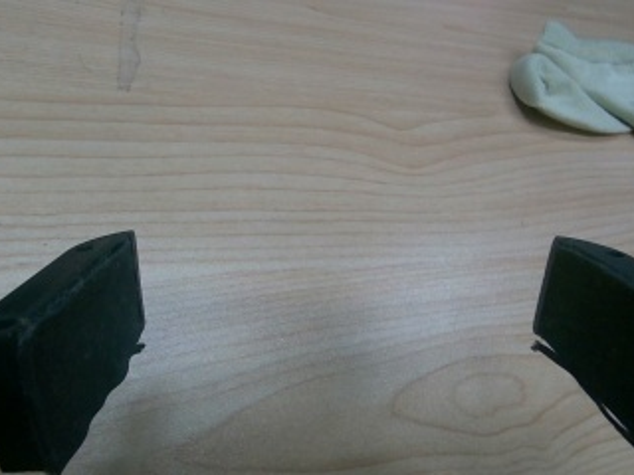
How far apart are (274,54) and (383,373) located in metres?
0.168

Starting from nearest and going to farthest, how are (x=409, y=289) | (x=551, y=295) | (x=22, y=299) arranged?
(x=22, y=299) < (x=551, y=295) < (x=409, y=289)

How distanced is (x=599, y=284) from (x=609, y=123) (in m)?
0.210

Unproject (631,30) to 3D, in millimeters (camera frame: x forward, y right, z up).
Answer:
(362, 258, 170)

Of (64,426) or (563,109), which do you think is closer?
(64,426)

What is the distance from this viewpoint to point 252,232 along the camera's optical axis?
147 mm

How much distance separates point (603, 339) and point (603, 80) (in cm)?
24.2

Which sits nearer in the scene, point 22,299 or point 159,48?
point 22,299

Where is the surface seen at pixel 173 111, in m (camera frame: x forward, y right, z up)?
(0.176, -0.060, 0.052)

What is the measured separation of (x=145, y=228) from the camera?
13.9cm

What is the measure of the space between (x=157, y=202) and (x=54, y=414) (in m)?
0.095

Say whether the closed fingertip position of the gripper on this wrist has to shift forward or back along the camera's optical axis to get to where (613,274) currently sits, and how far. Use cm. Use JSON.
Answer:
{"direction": "back", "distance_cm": 3.7}

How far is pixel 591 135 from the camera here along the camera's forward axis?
0.239 meters

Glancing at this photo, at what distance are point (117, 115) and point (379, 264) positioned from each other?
0.118 metres

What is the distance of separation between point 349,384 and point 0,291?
0.333ft

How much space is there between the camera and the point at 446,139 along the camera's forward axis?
20.5cm

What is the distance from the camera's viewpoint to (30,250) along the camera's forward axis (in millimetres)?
125

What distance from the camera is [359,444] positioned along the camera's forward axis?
113 mm

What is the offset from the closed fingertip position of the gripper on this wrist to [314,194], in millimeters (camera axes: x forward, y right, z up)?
(50, -6, 24)

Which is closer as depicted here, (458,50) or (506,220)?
(506,220)

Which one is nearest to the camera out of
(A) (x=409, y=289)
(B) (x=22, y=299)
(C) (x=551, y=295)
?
(B) (x=22, y=299)

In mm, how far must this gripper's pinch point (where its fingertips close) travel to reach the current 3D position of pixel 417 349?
43

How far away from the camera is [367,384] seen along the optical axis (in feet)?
0.406

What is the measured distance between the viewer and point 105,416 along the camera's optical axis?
0.339 ft

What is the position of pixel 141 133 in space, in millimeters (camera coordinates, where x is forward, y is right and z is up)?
(164, -68, 41)

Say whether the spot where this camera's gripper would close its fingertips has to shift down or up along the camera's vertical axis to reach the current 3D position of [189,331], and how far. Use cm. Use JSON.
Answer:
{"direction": "down", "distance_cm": 1.9}

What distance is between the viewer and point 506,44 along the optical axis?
289mm
